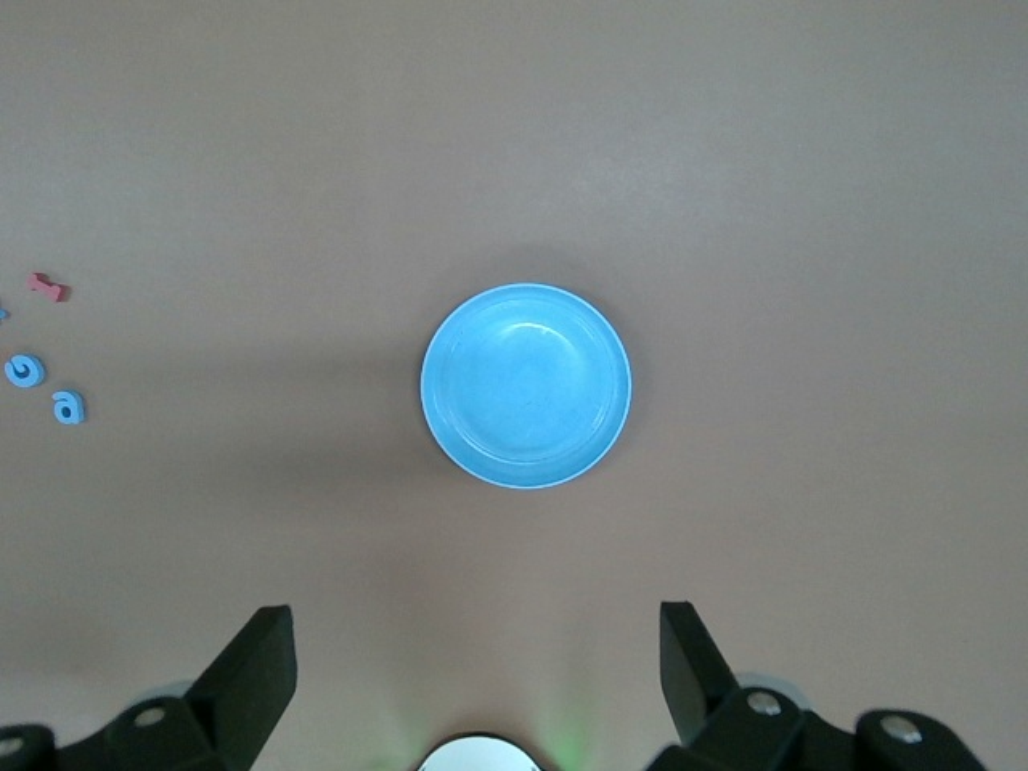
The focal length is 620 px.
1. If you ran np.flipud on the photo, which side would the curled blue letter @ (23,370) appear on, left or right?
Left.
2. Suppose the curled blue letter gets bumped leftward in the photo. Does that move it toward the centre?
No.
